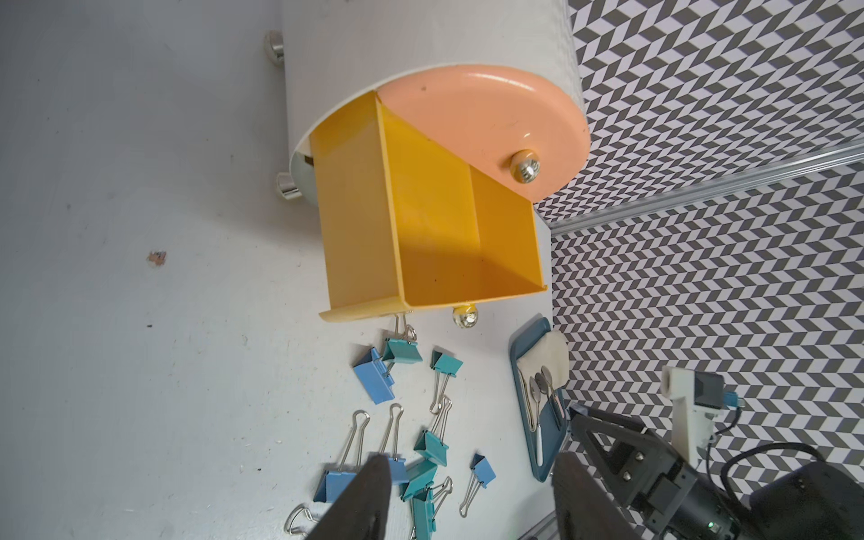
* **finger alignment to the blue binder clip located at [337, 479]:** Left: 116 mm / down: 197 mm.
* **the yellow drawer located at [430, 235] sideways distance from gripper:** Left: 26 mm.
